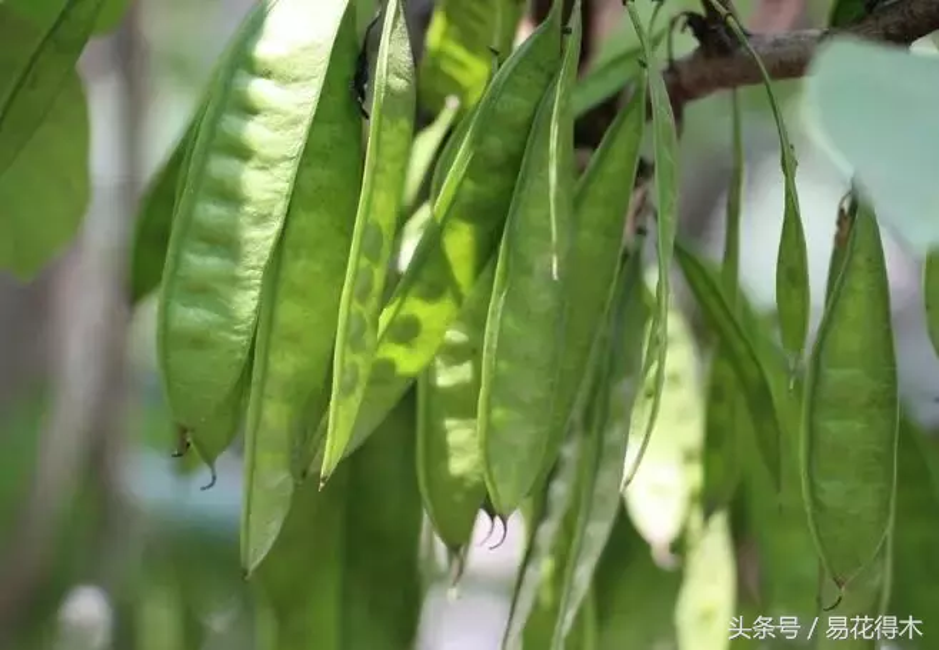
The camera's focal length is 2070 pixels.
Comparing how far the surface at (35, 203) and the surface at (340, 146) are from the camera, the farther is the surface at (35, 203).
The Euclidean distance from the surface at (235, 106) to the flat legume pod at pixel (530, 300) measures 0.063 metres.
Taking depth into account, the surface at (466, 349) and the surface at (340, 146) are 0.047 metres apart.
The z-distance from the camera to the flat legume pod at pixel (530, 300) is 0.367 metres.
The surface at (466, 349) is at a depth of 0.391 metres.
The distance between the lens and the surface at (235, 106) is 0.370 metres.
